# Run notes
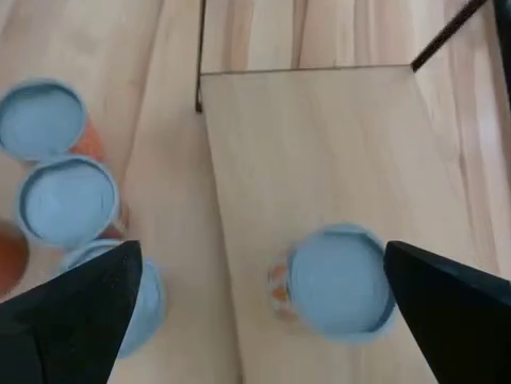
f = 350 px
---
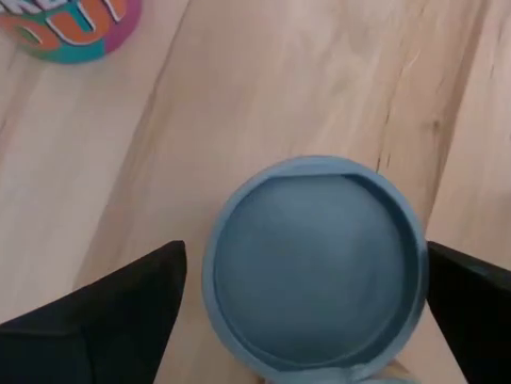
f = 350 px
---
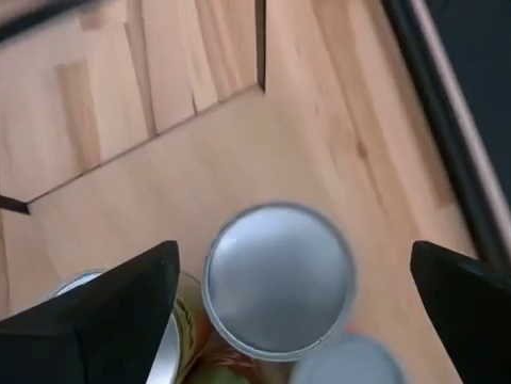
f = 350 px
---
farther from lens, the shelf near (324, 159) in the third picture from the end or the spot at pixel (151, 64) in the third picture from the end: the spot at pixel (151, 64) in the third picture from the end
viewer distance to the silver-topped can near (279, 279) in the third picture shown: 6.2in
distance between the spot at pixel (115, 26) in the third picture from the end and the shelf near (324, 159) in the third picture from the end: 9.5in
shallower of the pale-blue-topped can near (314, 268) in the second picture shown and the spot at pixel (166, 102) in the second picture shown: the pale-blue-topped can near (314, 268) in the second picture shown
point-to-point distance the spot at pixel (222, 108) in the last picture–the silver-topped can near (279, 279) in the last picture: 6.6in
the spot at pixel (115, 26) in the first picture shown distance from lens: 13.1in
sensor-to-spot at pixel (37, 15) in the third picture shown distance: 14.0in
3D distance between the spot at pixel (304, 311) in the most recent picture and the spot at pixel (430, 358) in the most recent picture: 7.4in
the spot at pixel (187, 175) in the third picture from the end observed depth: 11.8in
